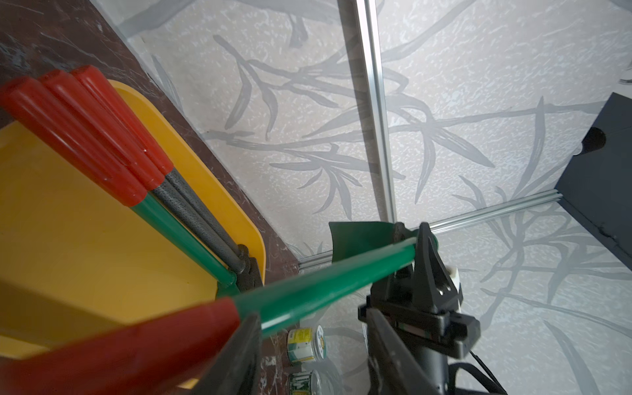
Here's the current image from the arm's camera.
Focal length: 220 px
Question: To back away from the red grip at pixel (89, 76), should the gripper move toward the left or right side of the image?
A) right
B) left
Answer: A) right

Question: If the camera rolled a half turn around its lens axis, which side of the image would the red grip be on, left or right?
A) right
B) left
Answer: A) right

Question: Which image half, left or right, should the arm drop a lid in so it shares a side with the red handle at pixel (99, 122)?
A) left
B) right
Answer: A) left

